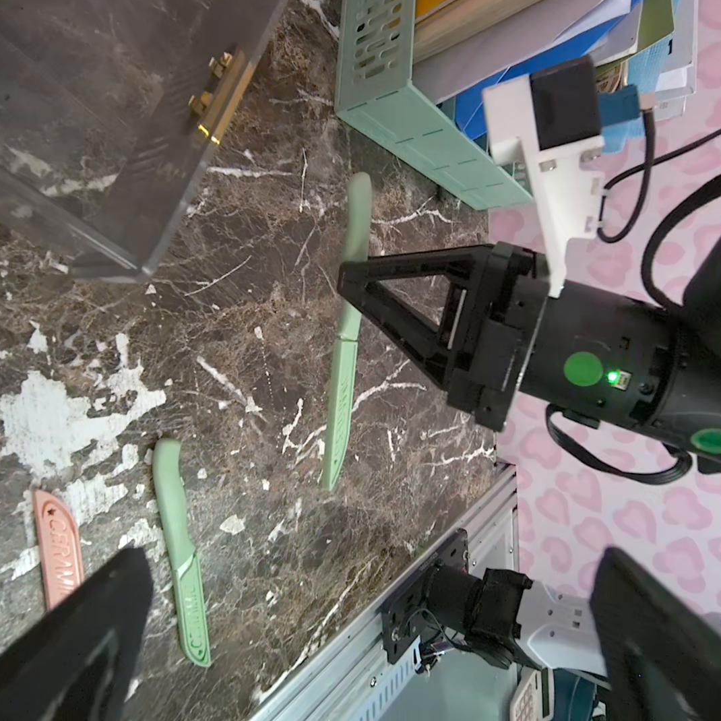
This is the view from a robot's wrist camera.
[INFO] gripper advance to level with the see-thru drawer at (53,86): 9 in
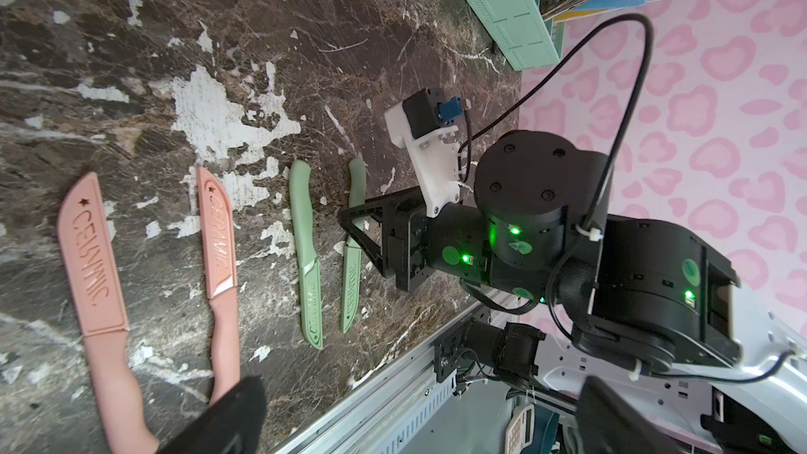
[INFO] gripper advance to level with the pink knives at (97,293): 3 in
